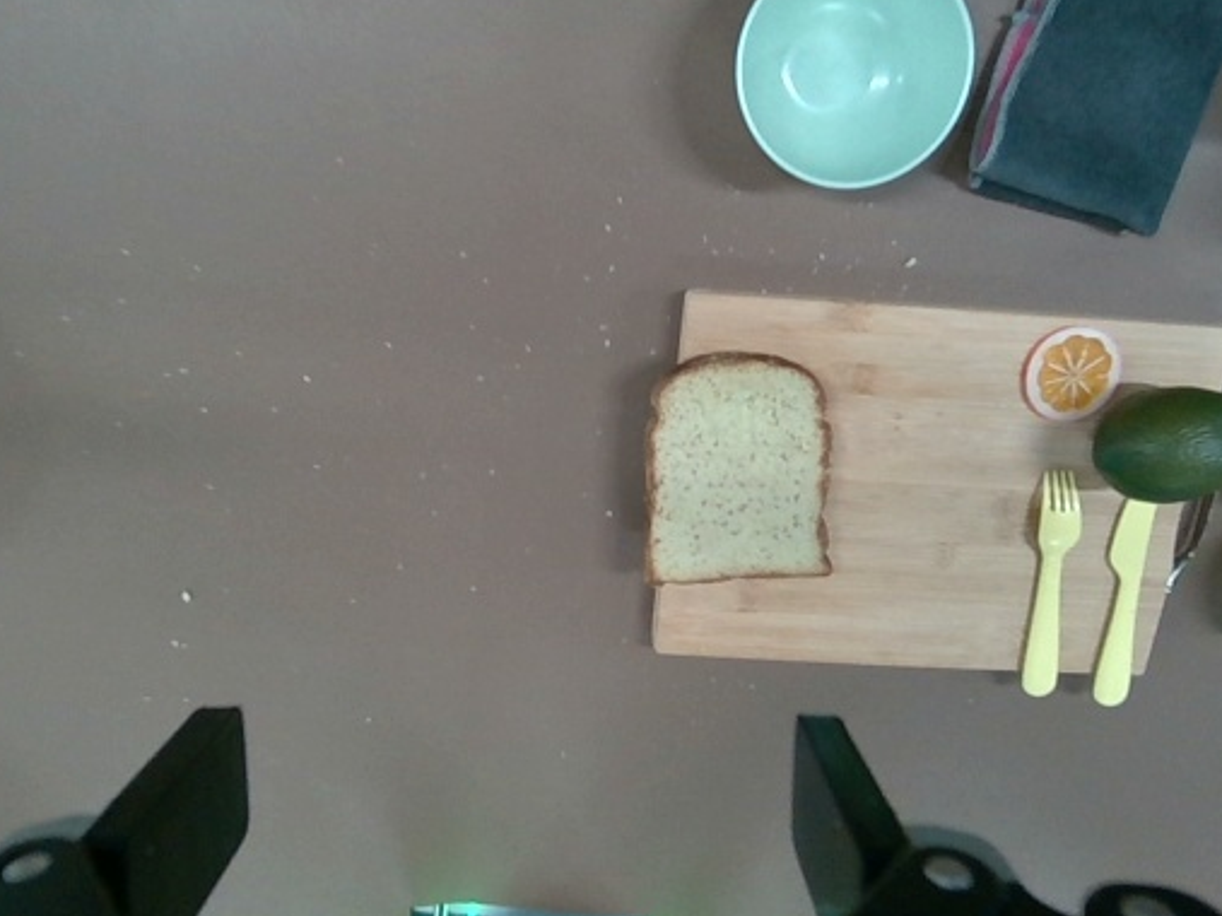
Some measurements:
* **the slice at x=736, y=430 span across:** 11 centimetres.
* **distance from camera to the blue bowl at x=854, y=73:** 50 centimetres.
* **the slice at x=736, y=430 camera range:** 54 centimetres.
